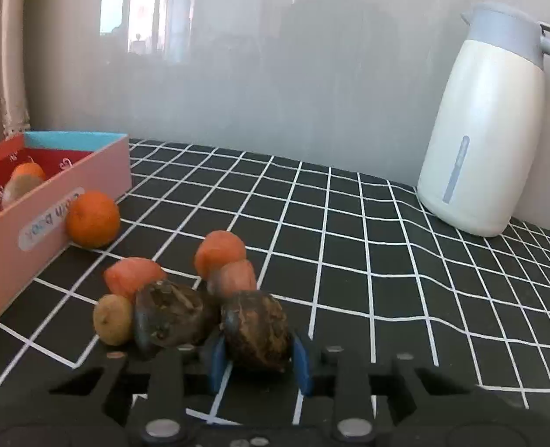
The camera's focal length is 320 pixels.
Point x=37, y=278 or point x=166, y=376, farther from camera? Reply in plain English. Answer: Point x=37, y=278 is the more distant one.
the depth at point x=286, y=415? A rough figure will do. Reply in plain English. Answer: 14 cm from the camera.
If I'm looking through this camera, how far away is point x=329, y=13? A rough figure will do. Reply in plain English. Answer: Close to 37 cm.
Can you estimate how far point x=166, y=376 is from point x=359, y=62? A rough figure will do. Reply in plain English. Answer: My estimate is 43 cm.
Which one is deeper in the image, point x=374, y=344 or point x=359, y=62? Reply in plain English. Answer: I think point x=359, y=62.
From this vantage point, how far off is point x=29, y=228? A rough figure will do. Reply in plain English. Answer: 17 cm.
